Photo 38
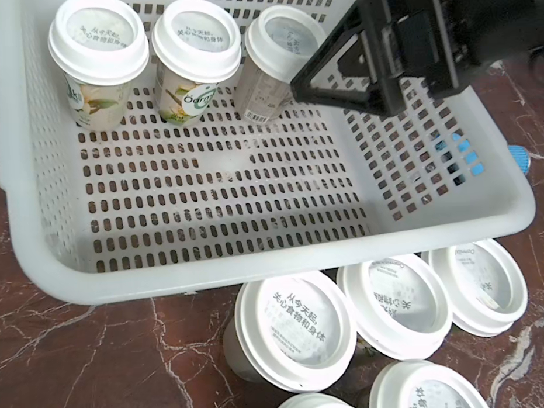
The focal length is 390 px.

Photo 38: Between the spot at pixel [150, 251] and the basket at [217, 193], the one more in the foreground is the spot at pixel [150, 251].
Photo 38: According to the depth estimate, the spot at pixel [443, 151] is 15 inches from the camera.
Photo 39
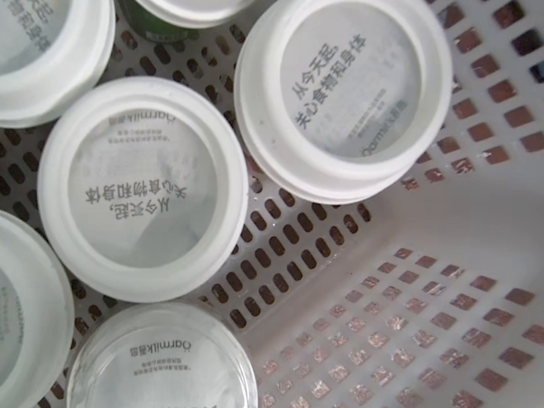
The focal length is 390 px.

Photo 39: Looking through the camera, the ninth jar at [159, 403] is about 5 inches away.
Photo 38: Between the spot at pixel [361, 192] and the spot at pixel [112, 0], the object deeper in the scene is the spot at pixel [361, 192].
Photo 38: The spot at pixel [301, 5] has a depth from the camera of 16 inches.
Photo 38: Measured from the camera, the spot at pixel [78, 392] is 9 inches away.
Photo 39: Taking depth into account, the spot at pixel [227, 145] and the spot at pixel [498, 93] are 4 inches apart.
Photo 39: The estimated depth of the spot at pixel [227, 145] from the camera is 5 inches.
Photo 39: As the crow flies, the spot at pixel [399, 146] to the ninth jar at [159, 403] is 5 inches.
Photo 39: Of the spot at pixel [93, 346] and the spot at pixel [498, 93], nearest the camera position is the spot at pixel [93, 346].
